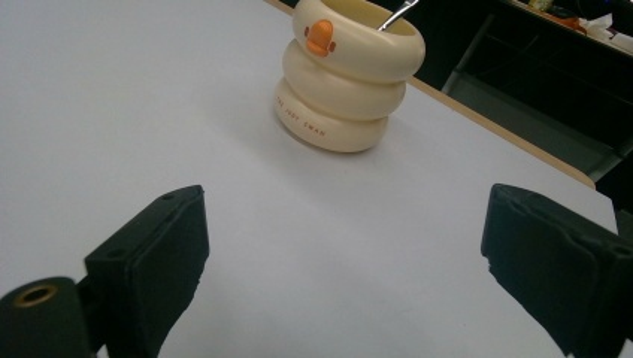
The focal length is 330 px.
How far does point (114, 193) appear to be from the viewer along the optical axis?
0.180 m

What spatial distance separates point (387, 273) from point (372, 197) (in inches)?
2.57

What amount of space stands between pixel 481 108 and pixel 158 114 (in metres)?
1.727

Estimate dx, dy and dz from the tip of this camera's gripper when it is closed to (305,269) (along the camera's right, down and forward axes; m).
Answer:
(-0.015, 0.044, 0.069)

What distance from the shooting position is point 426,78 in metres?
1.690

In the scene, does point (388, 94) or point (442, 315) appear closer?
point (442, 315)

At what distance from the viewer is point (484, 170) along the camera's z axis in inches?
13.03

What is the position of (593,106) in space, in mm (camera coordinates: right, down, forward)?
(1208, -315, 1401)

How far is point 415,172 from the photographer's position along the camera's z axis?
11.39 inches

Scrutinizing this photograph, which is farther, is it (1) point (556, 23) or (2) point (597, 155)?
(2) point (597, 155)

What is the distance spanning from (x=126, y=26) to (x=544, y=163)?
49.1 cm

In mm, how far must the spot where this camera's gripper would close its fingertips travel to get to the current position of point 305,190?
118

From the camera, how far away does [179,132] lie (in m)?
0.234

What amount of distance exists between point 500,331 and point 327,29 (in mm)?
213

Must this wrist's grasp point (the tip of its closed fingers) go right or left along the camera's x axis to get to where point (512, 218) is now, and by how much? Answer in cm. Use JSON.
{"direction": "right", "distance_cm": 4.0}

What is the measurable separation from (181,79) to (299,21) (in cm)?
12.4

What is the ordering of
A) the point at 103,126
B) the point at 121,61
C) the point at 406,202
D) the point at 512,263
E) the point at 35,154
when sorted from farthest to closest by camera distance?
the point at 121,61, the point at 406,202, the point at 103,126, the point at 35,154, the point at 512,263

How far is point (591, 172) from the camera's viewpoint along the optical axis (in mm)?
1438

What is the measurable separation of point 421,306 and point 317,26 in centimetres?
18.5

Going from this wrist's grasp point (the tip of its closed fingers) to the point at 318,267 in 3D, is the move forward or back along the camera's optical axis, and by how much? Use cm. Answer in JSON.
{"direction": "forward", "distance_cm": 7.2}

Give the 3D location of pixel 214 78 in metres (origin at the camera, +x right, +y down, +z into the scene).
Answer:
(-0.095, -0.094, 0.302)

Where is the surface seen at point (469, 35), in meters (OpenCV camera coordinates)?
(0.698, -0.654, 1.465)

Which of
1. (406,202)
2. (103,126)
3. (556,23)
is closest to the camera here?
(103,126)

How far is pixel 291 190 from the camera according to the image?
225 mm

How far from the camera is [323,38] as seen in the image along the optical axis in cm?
20.9

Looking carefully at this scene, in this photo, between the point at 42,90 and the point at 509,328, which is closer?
the point at 509,328

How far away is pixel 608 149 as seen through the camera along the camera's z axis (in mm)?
1396
